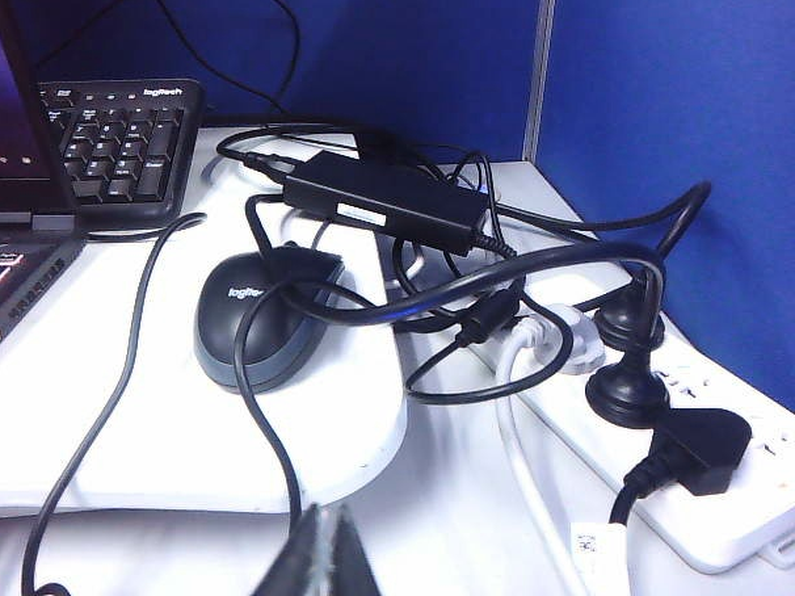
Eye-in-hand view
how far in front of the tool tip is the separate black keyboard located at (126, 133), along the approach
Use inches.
~14.0 inches
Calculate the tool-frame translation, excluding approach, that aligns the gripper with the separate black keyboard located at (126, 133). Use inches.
7.2 inches left and 2.1 inches down
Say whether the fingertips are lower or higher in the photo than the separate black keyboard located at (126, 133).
lower
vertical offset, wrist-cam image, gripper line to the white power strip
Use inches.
4.8 inches down
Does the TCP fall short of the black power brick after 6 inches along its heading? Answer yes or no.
yes
